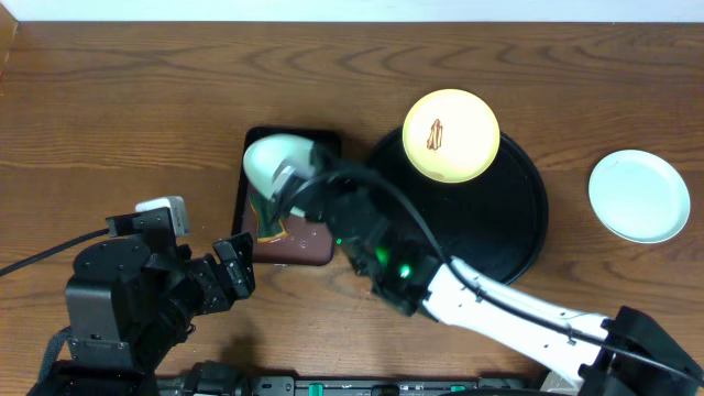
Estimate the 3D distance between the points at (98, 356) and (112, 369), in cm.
1.5
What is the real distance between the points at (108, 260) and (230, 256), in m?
0.139
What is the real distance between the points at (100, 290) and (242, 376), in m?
0.404
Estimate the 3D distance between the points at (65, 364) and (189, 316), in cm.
11.4
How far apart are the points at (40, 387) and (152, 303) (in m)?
0.096
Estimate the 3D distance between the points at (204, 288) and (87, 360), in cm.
13.1
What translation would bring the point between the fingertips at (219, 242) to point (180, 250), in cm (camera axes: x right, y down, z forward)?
-4.5, 0.9, -0.6
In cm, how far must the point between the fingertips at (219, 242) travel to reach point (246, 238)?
4.9
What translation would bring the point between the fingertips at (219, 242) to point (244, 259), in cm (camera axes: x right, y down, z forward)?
3.9, 1.5, -3.8
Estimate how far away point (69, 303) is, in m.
0.374
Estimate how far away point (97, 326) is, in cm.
38.3
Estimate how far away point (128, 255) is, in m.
0.405
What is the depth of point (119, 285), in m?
0.383
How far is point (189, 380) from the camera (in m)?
0.688
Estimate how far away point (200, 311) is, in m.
0.526
